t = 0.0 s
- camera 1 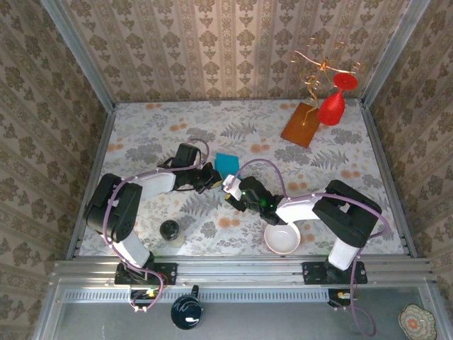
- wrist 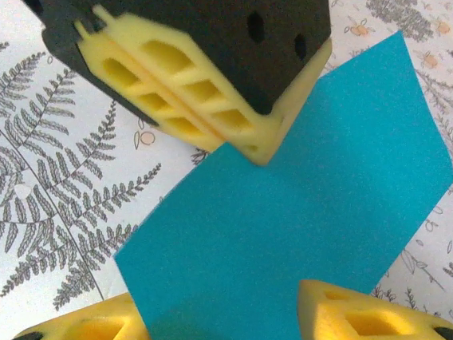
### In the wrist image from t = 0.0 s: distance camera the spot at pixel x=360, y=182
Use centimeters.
13.9 cm

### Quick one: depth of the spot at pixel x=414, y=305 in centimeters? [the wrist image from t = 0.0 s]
14.5 cm

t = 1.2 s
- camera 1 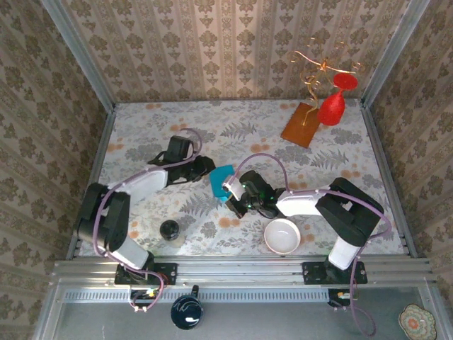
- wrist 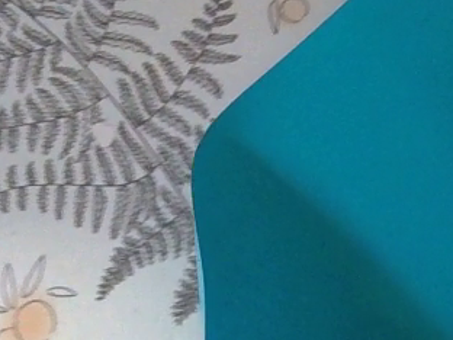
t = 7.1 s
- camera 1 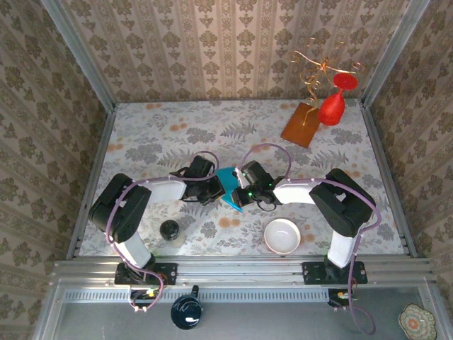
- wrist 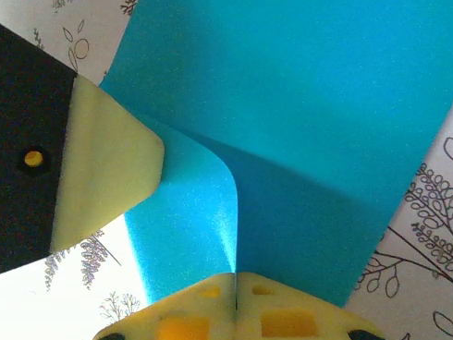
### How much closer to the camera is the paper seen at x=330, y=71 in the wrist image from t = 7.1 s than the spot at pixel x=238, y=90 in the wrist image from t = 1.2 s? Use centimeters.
5.4 cm

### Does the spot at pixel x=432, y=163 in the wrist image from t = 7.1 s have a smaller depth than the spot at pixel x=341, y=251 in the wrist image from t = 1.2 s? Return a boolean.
true

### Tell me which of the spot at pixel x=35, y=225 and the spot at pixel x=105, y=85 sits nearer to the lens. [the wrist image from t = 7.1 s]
the spot at pixel x=35, y=225

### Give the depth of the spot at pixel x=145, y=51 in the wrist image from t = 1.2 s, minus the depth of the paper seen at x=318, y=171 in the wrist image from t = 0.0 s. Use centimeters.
2.7 cm

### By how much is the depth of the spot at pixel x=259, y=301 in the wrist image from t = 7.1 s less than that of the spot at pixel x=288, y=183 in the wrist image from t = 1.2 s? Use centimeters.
4.9 cm

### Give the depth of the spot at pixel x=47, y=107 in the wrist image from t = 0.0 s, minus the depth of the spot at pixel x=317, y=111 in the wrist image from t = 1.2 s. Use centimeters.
2.2 cm

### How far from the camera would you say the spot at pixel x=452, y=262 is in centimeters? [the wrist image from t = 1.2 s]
11.2 cm

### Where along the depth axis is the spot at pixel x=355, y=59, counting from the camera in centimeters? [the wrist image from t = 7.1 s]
8.5 cm

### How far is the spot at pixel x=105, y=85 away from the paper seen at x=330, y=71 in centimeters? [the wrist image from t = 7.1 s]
7.3 cm

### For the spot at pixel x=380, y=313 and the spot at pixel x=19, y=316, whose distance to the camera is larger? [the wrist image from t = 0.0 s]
the spot at pixel x=19, y=316

